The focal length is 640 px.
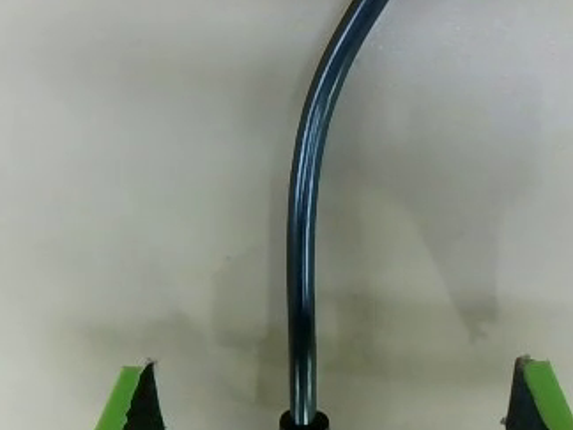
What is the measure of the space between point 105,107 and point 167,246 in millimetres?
38

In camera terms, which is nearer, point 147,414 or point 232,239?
point 147,414

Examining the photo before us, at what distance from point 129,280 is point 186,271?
0.62 inches

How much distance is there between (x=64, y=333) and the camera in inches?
6.66

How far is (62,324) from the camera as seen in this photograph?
0.168m

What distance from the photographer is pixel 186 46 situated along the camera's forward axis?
0.143 m

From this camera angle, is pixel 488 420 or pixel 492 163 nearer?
pixel 492 163

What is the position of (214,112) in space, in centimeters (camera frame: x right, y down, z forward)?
(-1.7, -2.4, 14.7)

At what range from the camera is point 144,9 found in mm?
141

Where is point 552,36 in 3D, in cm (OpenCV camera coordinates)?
(6.1, -4.1, 13.5)

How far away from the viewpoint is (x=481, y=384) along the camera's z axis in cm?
16.5

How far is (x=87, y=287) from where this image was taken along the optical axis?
0.538 feet

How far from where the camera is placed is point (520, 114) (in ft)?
0.466

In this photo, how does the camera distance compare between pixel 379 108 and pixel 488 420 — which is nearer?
pixel 379 108

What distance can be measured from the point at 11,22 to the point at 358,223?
99 mm

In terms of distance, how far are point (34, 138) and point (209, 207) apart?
0.158 feet

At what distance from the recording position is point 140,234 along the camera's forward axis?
158mm

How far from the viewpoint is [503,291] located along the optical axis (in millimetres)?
156

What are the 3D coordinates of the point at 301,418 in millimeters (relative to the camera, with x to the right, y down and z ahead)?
(3, 51, 156)

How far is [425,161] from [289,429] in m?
0.074

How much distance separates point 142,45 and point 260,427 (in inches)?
4.20
